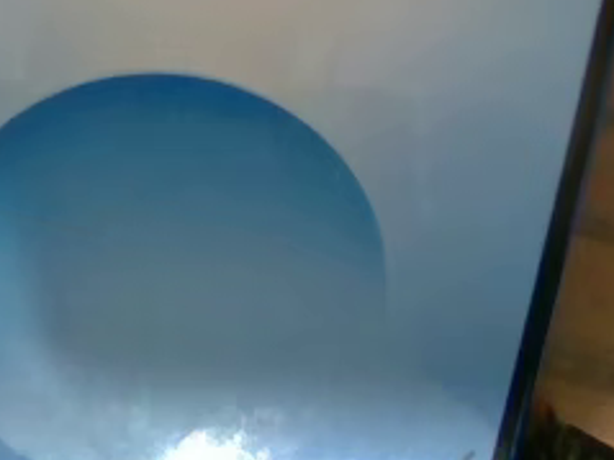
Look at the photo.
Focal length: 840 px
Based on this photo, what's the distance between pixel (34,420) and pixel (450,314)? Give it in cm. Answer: Around 4.2 centimetres, point to point.
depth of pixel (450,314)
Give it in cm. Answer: 8.7 centimetres.
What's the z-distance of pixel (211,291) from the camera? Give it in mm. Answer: Its depth is about 80 millimetres.
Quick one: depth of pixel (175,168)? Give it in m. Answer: I'd say 0.075 metres.
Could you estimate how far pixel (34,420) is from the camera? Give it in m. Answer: About 0.082 metres from the camera.
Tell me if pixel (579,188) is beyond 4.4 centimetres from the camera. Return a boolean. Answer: true
